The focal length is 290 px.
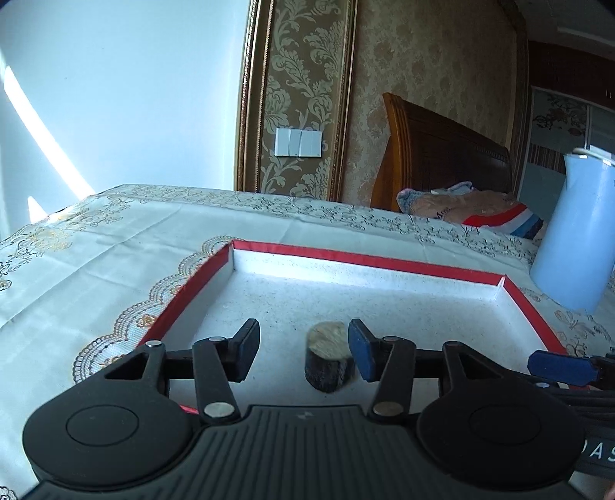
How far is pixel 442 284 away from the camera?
11.20 inches

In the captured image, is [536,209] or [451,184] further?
[536,209]

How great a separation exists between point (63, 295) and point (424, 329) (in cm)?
35.7

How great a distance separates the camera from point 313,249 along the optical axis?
29.2 centimetres

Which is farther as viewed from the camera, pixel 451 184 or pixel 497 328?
pixel 451 184

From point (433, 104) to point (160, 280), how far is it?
60.44 inches

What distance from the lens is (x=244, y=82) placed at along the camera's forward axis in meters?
0.699

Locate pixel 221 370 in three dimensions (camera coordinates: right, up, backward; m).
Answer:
(-0.025, -0.034, -0.079)

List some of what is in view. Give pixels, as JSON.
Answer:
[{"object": "pale floral lace-pattern cloth", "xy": [115, 239]}]

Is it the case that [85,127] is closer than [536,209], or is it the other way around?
[85,127]

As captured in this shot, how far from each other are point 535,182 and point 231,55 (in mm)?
3417

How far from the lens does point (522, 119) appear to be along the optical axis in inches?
80.61

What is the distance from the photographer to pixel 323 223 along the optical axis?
0.468m

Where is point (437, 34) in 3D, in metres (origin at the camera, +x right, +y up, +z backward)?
(0.721, 1.198, -1.080)

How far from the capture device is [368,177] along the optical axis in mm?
1187

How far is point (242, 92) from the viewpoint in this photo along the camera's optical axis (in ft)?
2.335

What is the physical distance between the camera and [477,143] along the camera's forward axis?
153.0cm

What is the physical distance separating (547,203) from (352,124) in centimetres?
289.1
